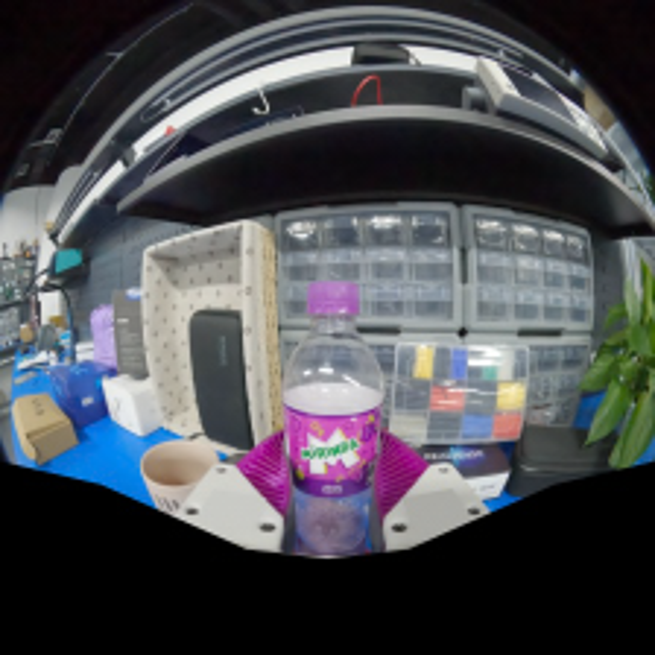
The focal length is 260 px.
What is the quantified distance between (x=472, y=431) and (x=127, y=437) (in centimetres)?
58.2

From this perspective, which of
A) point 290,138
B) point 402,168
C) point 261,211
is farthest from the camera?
point 261,211

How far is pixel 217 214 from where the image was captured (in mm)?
553

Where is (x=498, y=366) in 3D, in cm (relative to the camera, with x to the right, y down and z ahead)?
(22.0, 5.2, 27.4)

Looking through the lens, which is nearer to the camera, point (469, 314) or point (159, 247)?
point (469, 314)

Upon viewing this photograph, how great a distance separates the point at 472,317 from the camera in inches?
12.35

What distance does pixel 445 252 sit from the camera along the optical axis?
0.314m

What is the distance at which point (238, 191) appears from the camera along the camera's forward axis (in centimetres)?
40.9

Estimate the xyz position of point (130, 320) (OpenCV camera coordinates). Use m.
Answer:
(-0.433, -0.014, 0.432)

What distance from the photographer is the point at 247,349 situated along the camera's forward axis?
313 mm

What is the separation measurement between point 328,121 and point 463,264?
25.2 cm

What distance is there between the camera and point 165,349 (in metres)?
0.417

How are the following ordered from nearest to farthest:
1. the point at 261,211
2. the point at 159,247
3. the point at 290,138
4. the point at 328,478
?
the point at 328,478
the point at 290,138
the point at 159,247
the point at 261,211

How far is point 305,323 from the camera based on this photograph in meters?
0.390

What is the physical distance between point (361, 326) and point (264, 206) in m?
0.371

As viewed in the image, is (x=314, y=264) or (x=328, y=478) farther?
(x=314, y=264)

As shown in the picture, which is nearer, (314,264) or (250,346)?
(250,346)

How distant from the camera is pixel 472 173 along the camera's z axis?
29.8cm

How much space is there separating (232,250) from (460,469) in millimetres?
453

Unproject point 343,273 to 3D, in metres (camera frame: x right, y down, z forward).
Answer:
(0.022, -0.077, 0.363)

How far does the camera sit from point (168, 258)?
0.406 m

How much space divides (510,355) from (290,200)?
0.496 meters

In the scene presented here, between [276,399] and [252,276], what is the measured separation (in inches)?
7.57
